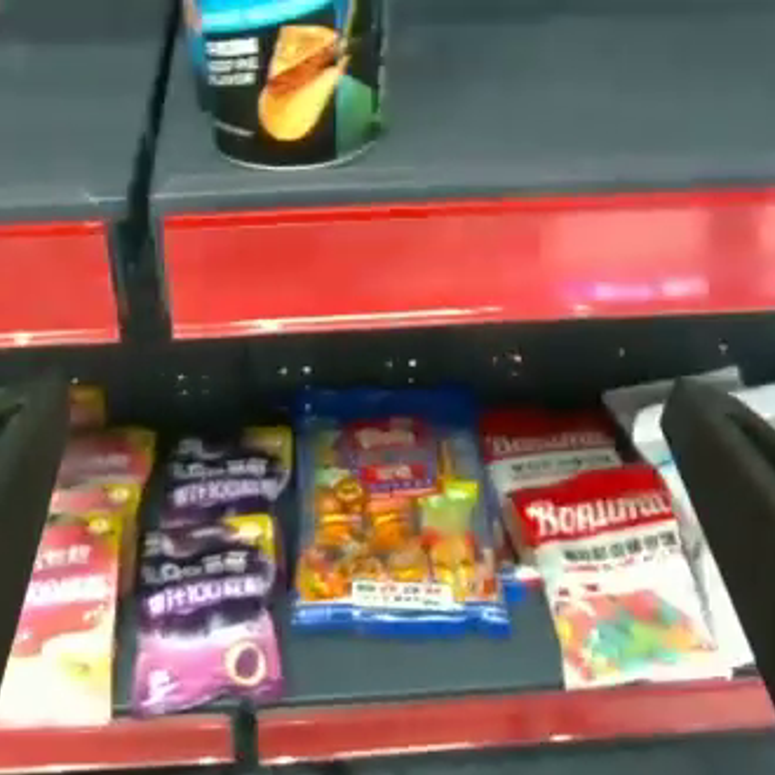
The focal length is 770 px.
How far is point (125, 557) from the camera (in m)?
0.606
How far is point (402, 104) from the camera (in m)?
0.290
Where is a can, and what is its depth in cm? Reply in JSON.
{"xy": [285, 85], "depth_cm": 23.8}
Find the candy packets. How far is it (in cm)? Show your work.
Pixel: (383, 517)
Endpoints: (297, 511), (496, 511)
Apparent span = 496 - 297 = 199 px
Physical span: about 16.1 cm
Depth = focal length * physical span / apparent span = 770 * 16.1 / 199 = 62.3 cm
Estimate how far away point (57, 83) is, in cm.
31.1
